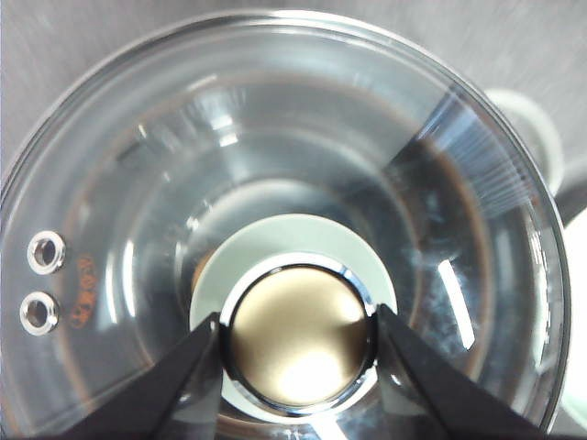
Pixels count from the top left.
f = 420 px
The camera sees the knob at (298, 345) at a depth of 11.7 cm.
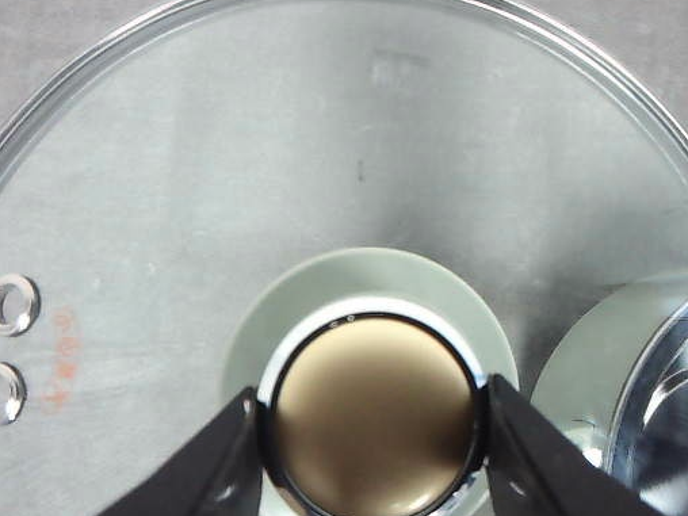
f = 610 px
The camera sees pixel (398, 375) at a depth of 11.4 cm.
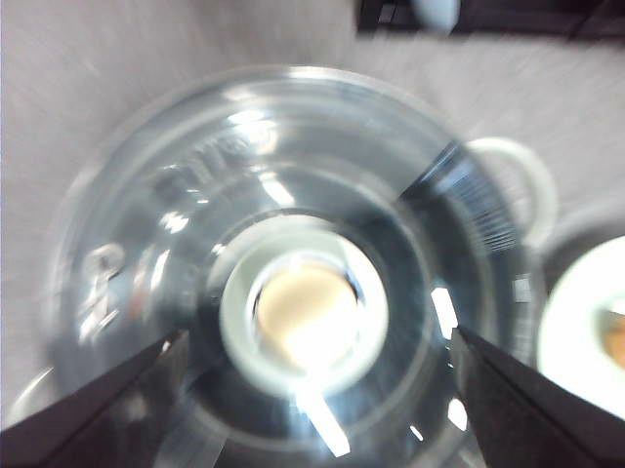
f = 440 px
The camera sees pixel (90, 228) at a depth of 21.9 cm.
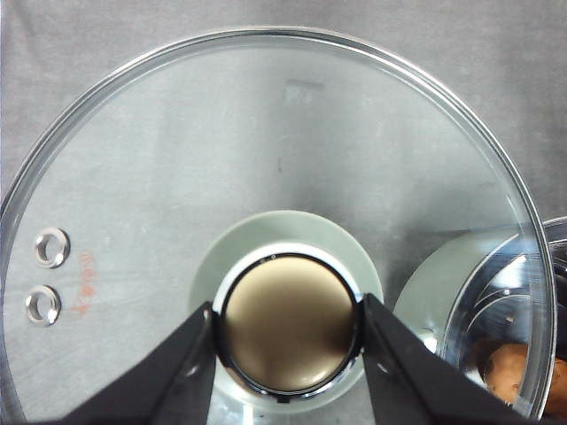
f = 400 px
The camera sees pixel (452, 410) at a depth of 7.2 cm.
